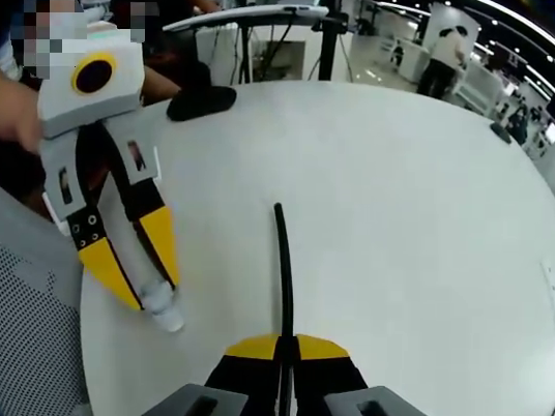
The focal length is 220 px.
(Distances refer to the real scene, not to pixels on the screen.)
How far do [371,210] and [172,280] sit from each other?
16.5 centimetres

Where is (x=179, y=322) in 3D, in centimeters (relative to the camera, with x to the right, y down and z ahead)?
(-6.3, 7.2, 11.7)

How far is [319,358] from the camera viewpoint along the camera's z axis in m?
0.072

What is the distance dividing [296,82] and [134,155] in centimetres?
32.7

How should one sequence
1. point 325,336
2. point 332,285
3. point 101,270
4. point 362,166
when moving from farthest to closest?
point 362,166 > point 332,285 > point 325,336 > point 101,270

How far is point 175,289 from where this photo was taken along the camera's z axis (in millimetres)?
134

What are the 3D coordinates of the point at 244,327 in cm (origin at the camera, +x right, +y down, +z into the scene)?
(-2.1, 7.4, 12.2)

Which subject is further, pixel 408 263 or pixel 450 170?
pixel 450 170

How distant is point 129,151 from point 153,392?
16.2 centimetres

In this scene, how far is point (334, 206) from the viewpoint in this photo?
0.181m

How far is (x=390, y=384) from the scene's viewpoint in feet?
0.311

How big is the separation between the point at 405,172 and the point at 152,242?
0.247 meters

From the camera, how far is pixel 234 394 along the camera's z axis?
1.87 inches

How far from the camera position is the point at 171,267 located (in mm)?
119

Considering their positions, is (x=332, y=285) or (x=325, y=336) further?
(x=332, y=285)

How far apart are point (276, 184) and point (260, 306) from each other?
0.347 feet

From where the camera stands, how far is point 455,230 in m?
0.171

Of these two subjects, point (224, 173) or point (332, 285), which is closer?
point (332, 285)

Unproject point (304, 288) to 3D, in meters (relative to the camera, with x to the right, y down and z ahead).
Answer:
(0.018, 0.053, 0.139)

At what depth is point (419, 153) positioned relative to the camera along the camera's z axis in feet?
0.795

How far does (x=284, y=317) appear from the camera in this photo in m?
0.117

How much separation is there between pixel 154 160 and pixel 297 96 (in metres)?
0.254

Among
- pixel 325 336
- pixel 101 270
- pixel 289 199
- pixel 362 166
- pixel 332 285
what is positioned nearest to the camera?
pixel 101 270
